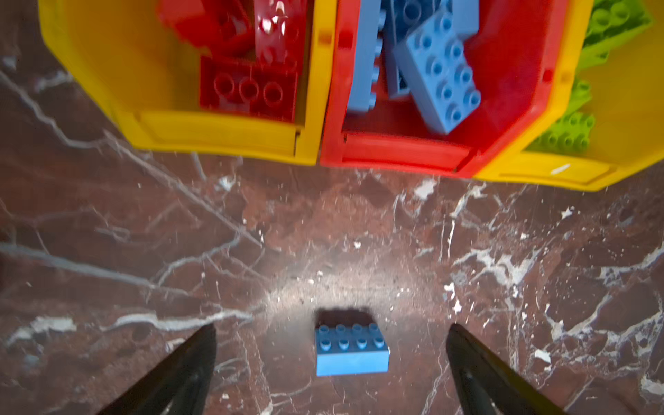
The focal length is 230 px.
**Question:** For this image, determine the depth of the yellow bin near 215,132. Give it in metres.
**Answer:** 0.147 metres.

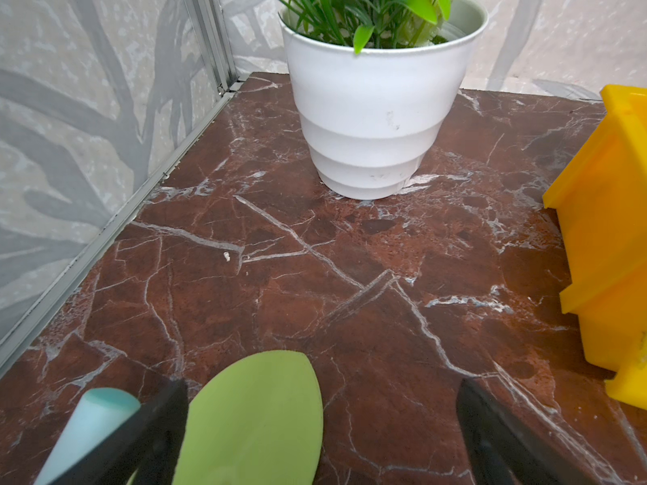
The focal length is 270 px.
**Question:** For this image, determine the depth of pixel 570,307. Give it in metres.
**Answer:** 0.168 metres.

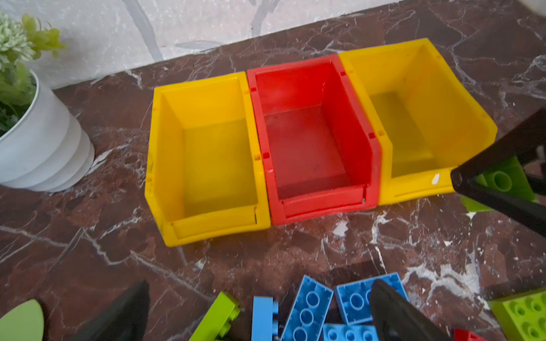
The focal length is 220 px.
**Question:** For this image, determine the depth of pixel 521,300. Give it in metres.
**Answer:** 0.231 metres.

